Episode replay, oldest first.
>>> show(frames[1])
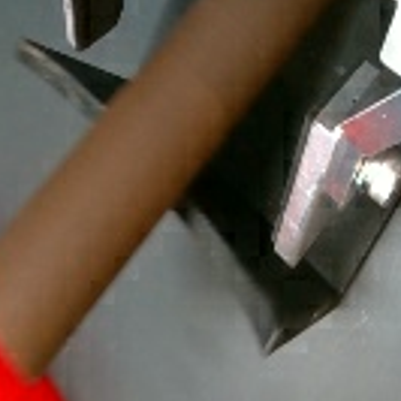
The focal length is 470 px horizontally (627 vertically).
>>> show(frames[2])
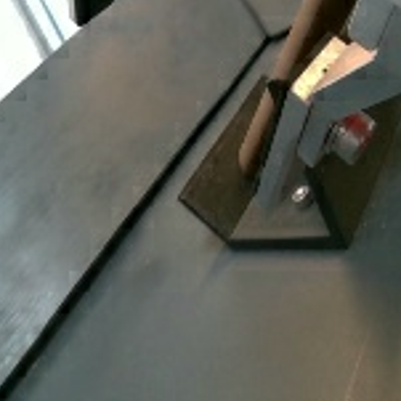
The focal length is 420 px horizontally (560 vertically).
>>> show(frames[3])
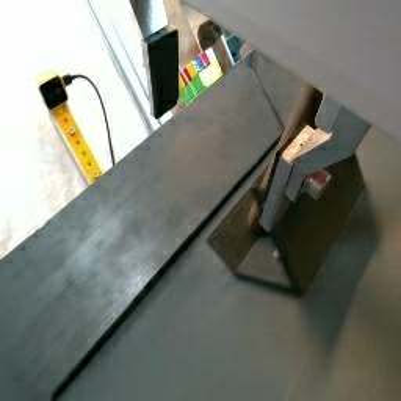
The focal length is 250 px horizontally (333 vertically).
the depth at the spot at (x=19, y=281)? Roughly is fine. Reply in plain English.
Roughly 367 mm.

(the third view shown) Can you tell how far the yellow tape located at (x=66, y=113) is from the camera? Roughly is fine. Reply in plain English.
I'd estimate 495 mm.

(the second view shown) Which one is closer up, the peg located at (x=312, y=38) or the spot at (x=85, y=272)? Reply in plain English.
It's the peg located at (x=312, y=38).

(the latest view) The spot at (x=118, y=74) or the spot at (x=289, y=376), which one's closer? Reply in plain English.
That would be the spot at (x=289, y=376).

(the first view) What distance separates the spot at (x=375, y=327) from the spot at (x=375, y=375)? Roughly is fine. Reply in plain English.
It's about 13 mm.

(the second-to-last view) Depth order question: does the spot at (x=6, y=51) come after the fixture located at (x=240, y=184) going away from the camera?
yes

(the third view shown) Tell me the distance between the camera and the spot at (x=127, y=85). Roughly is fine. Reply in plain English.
The spot at (x=127, y=85) sits about 579 mm away.

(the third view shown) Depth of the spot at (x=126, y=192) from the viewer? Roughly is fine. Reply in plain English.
The depth is 442 mm.

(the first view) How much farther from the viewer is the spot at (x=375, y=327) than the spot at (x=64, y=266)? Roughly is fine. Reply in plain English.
The gap is 57 mm.

